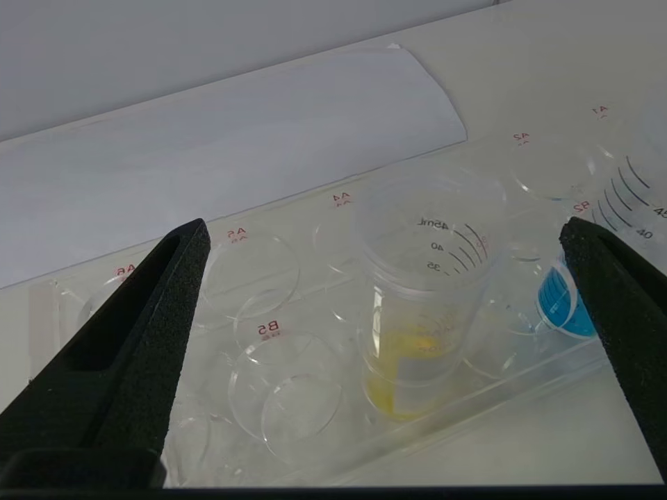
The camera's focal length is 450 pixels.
Compared with the spot at (174, 166), is the spot at (235, 64) farther from the camera? (yes/no)

yes

Let me know the depth of the spot at (264, 266). Give it in centimetres. Leave out the unit.

22.4

Give the depth of the spot at (212, 25) relative to the camera. Give it in centimetres. Leave out the unit.

28.0

